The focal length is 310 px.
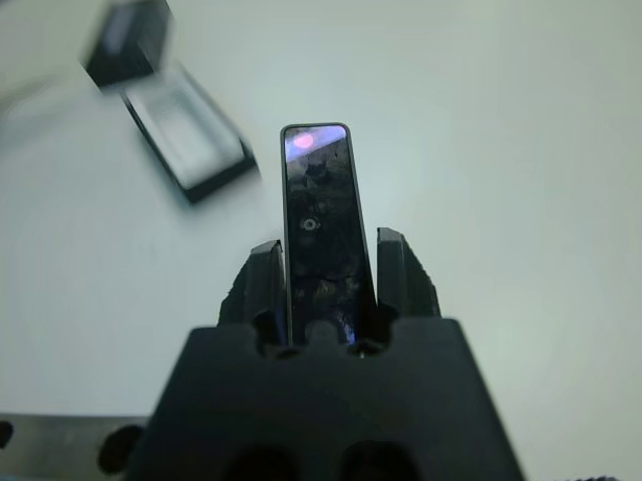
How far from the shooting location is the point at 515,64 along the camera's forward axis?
0.218 m

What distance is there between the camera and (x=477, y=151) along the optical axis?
188mm

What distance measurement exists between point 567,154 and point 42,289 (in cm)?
32.0

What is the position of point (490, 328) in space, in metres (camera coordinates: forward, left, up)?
(0.141, -0.079, -0.041)

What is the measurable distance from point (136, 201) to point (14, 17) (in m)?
0.463

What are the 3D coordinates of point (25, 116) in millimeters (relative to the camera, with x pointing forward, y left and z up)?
(281, 264, 111)

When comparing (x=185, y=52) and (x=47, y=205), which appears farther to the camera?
(x=185, y=52)

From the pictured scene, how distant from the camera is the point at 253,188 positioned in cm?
20.0

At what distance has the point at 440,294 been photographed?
15.1 cm

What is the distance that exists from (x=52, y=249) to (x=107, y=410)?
11.4cm

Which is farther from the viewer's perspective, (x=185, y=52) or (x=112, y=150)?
(x=185, y=52)

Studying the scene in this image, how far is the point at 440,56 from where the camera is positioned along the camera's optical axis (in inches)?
9.15

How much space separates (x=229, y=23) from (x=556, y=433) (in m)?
0.382

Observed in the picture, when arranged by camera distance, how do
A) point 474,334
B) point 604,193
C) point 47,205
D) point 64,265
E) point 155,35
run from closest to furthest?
1. point 474,334
2. point 604,193
3. point 64,265
4. point 47,205
5. point 155,35

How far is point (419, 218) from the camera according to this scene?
172mm

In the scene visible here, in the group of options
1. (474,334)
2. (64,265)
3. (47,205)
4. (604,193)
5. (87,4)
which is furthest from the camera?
(87,4)

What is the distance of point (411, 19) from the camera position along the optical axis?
260mm

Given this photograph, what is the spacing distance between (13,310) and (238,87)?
21.1 cm

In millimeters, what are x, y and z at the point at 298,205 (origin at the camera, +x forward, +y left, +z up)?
(118, 9, 13)

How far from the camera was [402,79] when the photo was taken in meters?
0.227

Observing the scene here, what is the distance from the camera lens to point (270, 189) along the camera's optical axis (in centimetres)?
19.7

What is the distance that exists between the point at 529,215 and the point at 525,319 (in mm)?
58

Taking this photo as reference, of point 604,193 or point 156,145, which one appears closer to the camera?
point 604,193
